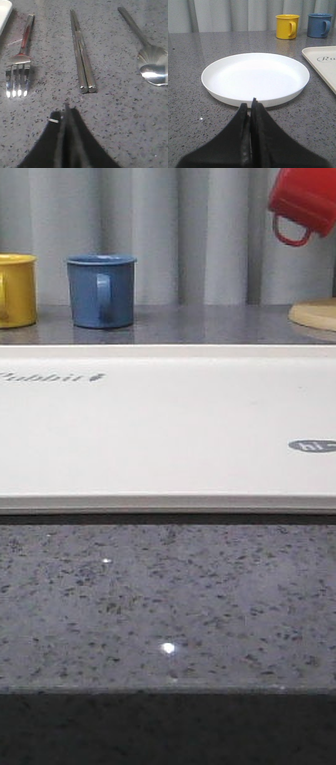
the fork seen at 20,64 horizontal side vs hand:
Left.
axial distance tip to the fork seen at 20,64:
134 mm.
